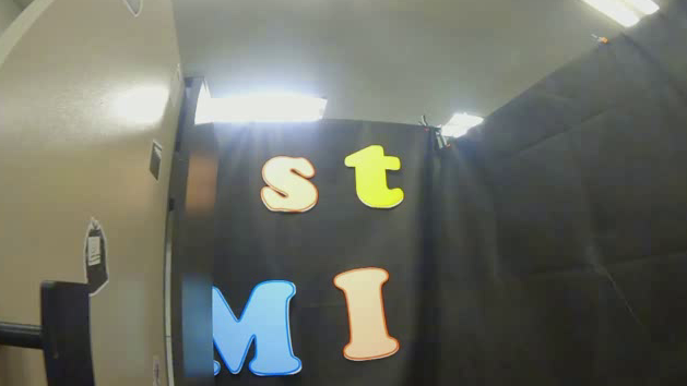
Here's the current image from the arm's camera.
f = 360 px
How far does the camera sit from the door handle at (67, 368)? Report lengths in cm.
Around 6.6 centimetres
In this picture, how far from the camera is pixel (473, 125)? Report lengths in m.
Around 1.051 metres
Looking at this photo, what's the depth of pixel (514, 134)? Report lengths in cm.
Around 87.3 centimetres
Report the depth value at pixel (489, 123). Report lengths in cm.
Around 97.9 centimetres
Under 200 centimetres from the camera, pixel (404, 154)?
Yep
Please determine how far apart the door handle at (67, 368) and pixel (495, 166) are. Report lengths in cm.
Around 99.8 centimetres
